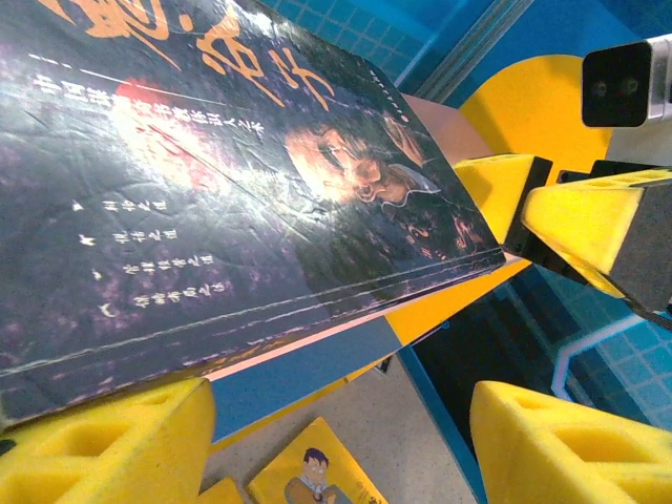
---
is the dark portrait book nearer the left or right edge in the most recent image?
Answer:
left
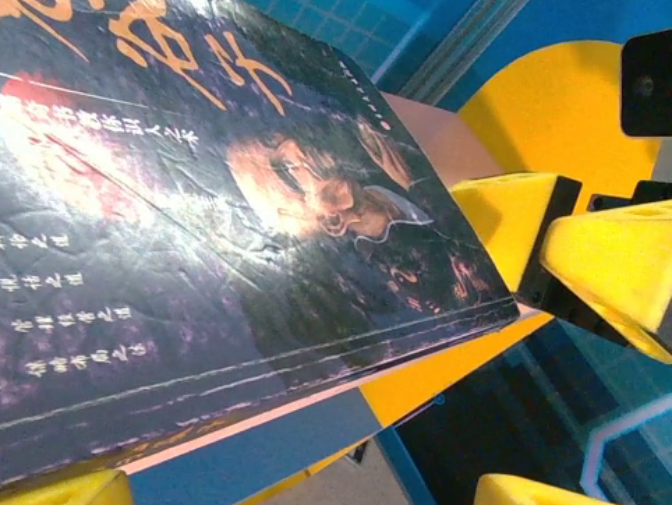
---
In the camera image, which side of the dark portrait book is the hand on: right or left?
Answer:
right
